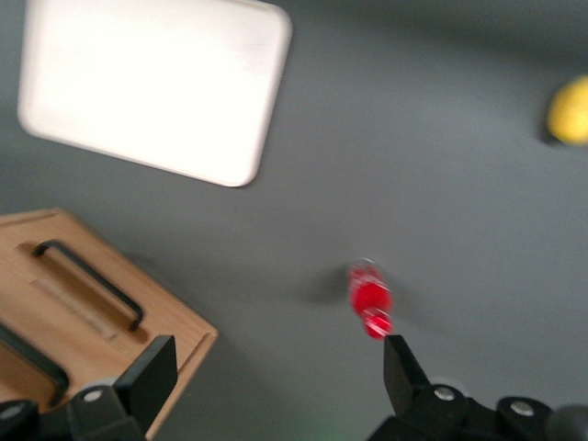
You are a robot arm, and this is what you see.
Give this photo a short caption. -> Robot gripper view over a grey tabletop
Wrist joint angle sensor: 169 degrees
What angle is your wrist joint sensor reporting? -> 169 degrees
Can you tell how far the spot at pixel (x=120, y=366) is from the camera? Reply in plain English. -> I'd say 42.0 centimetres.
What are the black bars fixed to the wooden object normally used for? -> Pulling or opening it by hand
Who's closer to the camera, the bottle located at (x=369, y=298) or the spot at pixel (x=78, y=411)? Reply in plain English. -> The spot at pixel (x=78, y=411) is closer to the camera.
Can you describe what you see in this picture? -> A grey surface holds a white rounded rectangular item, a wooden box-like object with black handles, a small red item and a yellow object at the edge, with black gripper parts in the foreground.
